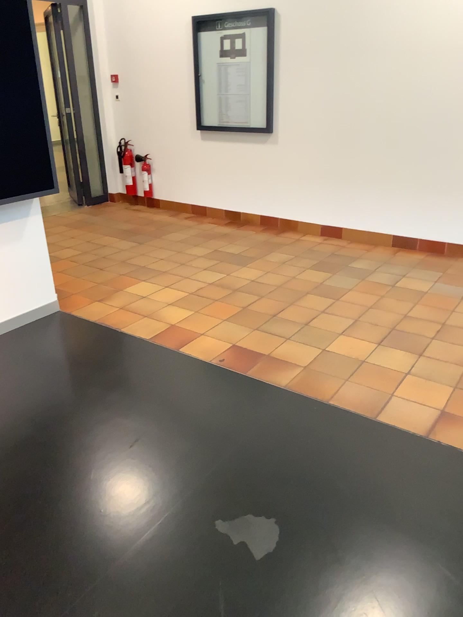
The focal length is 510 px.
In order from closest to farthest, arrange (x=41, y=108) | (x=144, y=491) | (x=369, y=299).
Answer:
(x=144, y=491) → (x=41, y=108) → (x=369, y=299)

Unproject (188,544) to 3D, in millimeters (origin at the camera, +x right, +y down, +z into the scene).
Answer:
(-149, 854, 1797)

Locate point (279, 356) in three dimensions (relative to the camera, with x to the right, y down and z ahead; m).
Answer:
(0.29, 0.33, 3.03)

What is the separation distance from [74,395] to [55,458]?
1.61 feet

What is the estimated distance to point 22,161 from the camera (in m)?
2.96

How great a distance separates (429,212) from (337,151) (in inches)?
41.0

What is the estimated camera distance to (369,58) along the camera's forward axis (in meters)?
4.50

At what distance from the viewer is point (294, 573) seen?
169cm

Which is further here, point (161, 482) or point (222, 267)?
point (222, 267)

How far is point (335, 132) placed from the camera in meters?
4.90

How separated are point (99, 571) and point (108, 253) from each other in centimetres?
344

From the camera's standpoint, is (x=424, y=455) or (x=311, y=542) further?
(x=424, y=455)

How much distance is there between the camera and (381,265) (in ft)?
14.6

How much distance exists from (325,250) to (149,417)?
114 inches

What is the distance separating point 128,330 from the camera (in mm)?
3365

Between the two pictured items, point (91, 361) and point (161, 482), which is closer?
point (161, 482)

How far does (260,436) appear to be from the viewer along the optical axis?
235cm

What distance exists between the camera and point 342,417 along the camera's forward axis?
2.47 m

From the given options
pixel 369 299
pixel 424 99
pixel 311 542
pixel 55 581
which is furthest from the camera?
pixel 424 99

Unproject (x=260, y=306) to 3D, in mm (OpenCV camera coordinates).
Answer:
(216, 31, 3693)

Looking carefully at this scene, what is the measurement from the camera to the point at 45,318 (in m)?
3.52

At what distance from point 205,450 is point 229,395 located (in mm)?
450

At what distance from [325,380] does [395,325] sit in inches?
33.5
